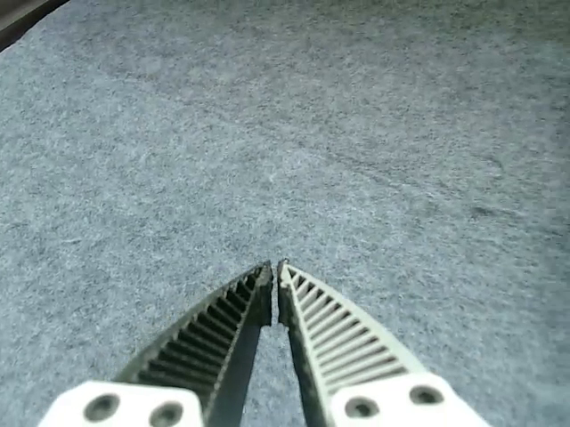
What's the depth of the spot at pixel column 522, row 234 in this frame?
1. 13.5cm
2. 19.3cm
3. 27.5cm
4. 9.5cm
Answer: 2.
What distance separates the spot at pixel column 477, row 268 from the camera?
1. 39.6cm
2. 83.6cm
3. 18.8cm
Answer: 3.
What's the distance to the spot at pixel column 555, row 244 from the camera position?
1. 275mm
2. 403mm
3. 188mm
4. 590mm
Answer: 3.
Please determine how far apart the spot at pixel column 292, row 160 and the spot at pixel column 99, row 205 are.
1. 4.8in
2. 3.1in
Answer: 1.
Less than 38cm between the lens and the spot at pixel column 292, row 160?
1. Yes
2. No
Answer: 1.
